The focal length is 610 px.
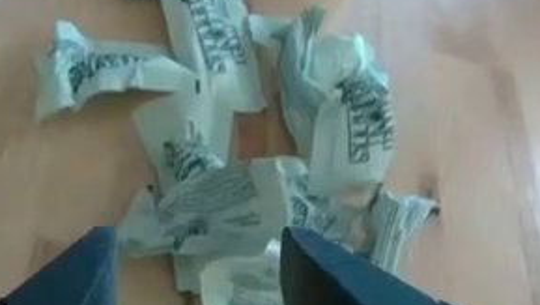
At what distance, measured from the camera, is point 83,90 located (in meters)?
0.170

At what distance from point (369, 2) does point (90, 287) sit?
0.209m

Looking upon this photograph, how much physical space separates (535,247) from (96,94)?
16.0cm

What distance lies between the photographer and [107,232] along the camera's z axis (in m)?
0.099

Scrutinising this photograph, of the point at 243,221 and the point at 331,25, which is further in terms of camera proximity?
the point at 331,25

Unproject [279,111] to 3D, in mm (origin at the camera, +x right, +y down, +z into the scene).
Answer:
(2, -14, 212)

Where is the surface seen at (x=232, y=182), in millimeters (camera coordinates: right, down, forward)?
(-10, 8, 156)

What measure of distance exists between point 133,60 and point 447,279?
0.399 feet

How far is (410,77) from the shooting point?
0.248 m

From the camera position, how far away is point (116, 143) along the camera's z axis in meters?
0.180

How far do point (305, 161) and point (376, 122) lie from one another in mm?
26

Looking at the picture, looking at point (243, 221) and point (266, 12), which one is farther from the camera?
point (266, 12)

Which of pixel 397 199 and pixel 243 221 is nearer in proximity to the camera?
pixel 243 221

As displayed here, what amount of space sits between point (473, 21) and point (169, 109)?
0.516ft

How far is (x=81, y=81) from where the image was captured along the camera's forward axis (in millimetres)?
171

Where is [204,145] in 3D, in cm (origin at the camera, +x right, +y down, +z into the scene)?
(-2.0, -0.2, 18.0)

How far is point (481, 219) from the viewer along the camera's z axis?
0.744 feet

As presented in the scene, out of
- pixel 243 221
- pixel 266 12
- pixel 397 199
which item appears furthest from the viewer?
pixel 266 12

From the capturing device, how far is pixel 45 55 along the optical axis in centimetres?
17.9

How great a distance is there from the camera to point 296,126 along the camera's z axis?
0.208m

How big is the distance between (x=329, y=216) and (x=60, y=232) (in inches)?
3.18

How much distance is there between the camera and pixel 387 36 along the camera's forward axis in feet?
0.835

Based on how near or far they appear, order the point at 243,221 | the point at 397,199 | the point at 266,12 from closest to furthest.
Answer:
1. the point at 243,221
2. the point at 397,199
3. the point at 266,12
